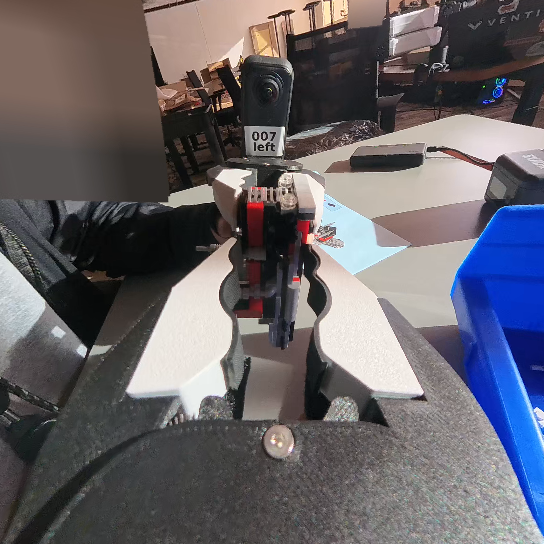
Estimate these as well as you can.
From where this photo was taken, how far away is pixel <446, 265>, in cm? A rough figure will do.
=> 26 centimeters
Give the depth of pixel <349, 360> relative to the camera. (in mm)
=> 71 millimeters
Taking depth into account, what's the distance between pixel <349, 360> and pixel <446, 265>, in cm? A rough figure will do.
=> 25 centimeters
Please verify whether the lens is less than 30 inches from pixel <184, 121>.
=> no
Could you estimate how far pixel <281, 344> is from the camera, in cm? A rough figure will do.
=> 16 centimeters
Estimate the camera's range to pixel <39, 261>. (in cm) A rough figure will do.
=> 28 centimeters
